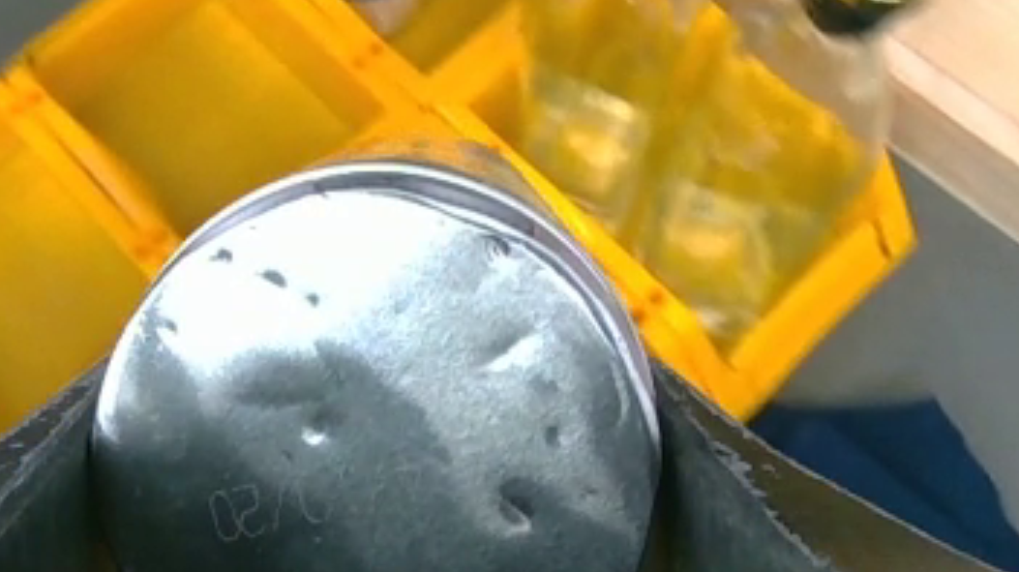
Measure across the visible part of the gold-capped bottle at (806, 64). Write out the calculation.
Real size ≈ 5.0 cm
Opposite edges: (742, 26), (887, 112)
Apparent size = √((887 − 742)² + (112 − 26)²) = 169 px
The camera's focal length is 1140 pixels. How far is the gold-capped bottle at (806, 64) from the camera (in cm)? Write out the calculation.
Distance from the camera = focal length × real size / apparent size = 1140 × 5.0 / 169 = 33.7 cm
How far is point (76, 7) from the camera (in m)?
0.547
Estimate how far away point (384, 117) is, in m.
0.476
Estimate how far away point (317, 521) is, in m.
0.109
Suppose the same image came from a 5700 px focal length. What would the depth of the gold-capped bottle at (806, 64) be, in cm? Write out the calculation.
Distance from the camera = focal length × real size / apparent size = 5700 × 5.0 / 169 = 168.6 cm
